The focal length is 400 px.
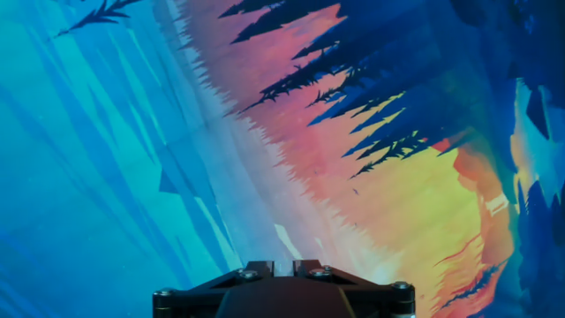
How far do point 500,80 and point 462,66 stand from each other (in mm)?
55

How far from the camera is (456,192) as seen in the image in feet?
1.449

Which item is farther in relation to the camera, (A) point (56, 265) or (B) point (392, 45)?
(B) point (392, 45)

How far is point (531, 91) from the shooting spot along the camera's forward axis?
1.468 feet

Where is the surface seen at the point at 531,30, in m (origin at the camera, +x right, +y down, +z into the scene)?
(0.263, -0.144, 0.429)

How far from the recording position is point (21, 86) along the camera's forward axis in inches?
10.94

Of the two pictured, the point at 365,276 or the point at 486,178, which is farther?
the point at 486,178

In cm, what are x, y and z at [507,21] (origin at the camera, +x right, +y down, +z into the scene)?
(23.0, -14.9, 41.5)

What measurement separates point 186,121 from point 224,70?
5.2 centimetres

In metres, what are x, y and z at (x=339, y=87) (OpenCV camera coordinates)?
(0.049, -0.071, 0.364)

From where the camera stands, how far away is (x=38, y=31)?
274 millimetres

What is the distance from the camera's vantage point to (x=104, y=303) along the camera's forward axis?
333 mm

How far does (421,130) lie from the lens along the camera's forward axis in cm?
40.7

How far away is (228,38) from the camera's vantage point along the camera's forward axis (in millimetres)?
320

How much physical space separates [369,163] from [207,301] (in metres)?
0.294

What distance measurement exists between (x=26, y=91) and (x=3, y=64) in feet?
0.073

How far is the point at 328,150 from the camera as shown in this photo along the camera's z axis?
14.76 inches

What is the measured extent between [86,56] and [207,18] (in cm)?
9.2

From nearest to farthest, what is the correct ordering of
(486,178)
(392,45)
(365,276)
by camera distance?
(392,45) < (365,276) < (486,178)

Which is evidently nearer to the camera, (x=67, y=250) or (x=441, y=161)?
(x=67, y=250)

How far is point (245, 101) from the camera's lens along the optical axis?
335 mm

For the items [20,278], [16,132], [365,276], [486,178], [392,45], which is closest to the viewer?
[16,132]

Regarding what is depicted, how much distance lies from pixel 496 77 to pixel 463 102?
0.049m
